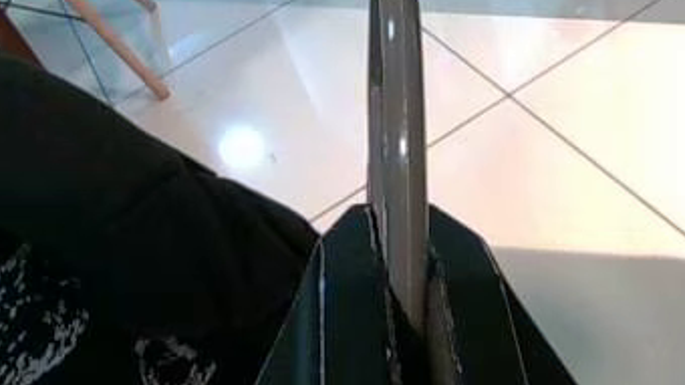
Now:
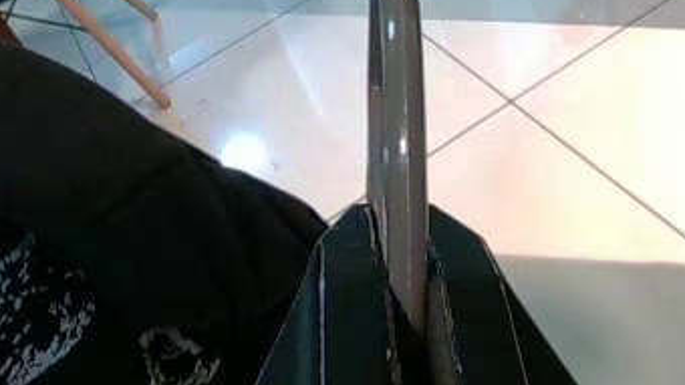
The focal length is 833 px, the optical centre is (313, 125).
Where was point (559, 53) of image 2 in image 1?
[557, 47]
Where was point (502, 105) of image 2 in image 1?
[500, 99]
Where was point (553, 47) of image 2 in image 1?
[551, 41]
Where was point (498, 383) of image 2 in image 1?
on the gripper
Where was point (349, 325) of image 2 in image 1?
on the gripper
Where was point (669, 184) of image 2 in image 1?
[666, 179]
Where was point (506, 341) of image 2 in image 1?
on the gripper
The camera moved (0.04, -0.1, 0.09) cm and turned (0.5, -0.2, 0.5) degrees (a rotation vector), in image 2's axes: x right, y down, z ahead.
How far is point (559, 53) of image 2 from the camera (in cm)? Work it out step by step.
Same point in image 1: (557, 47)
Lens distortion: small
Corrected for the turn = (557, 47) rotated by (-0.5, 0.2, -0.5) degrees = (559, 52)
Disparity in y = 52 - 53 = -1 px, too small to triangulate
Depth ≈ 133.4 cm
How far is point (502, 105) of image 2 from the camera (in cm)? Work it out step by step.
Same point in image 1: (500, 99)
Lens distortion: small
Corrected for the turn = (500, 99) rotated by (-0.5, 0.2, -0.5) degrees = (503, 105)
Disparity in x = 503 - 502 = 1 px, too small to triangulate
Depth ≈ 130.5 cm
